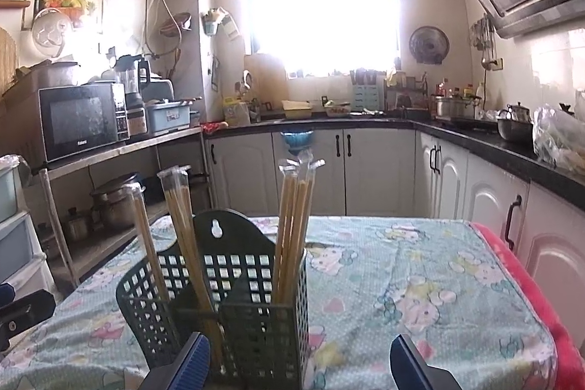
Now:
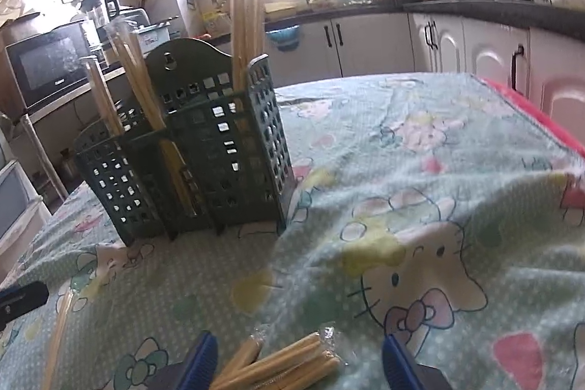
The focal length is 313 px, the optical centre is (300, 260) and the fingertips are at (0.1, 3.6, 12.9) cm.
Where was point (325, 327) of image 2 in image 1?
out of view
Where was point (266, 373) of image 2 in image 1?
out of view
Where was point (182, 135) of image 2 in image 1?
[230, 322]
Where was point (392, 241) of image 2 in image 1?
out of view
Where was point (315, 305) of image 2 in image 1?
out of view
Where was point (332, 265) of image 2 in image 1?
out of view
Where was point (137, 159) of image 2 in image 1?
[181, 323]
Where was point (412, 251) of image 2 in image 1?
out of view
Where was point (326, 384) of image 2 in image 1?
out of view
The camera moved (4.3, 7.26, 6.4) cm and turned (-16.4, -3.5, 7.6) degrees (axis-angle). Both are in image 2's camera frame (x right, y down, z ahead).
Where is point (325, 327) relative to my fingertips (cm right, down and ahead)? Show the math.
Same point in image 1: out of view, so can't triangulate
Depth: about 16.0 cm
Right of the camera = (x - centre x) * depth / focal length = (325 - 300) * 16.0 / 313 = 1.3 cm
Down from the camera = (y - centre y) * depth / focal length = (327 - 260) * 16.0 / 313 = 3.4 cm
Offset = (right, down, depth) - fingertips = (1.3, 3.4, 16.0) - (0.1, 3.6, 12.9) = (1.2, -0.2, 3.1) cm
Between the fingers? no
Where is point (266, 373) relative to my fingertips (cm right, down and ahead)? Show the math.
Same point in image 1: out of view, so can't triangulate
Depth: about 14.3 cm
Right of the camera: about -1.6 cm
Down from the camera: about 5.4 cm
Offset = (right, down, depth) - fingertips = (-1.6, 5.4, 14.3) - (0.1, 3.6, 12.9) = (-1.7, 1.8, 1.4) cm
Between the fingers? no
